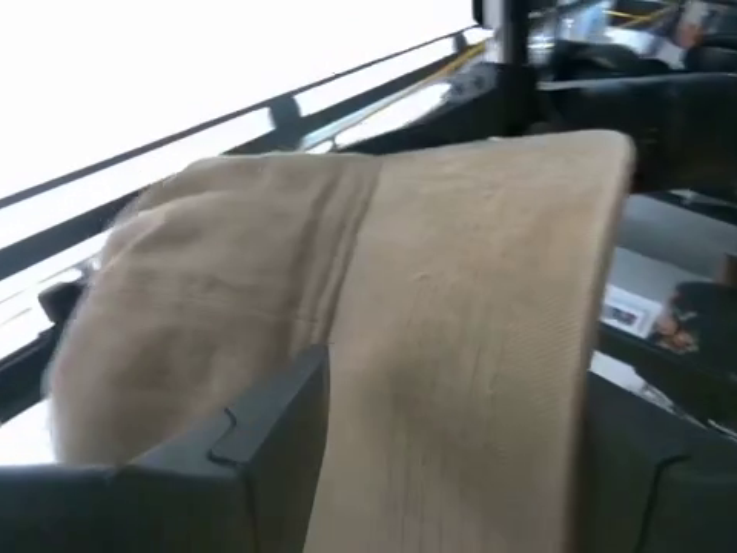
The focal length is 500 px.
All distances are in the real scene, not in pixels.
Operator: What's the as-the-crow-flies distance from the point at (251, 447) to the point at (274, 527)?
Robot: About 1.4 cm
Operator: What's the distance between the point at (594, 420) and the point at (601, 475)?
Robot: About 0.8 cm
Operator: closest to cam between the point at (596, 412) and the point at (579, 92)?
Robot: The point at (596, 412)
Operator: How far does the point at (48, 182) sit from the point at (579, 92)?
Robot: About 119.4 cm
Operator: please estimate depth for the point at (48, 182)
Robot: About 109.2 cm
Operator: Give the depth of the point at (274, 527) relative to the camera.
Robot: About 6.7 cm
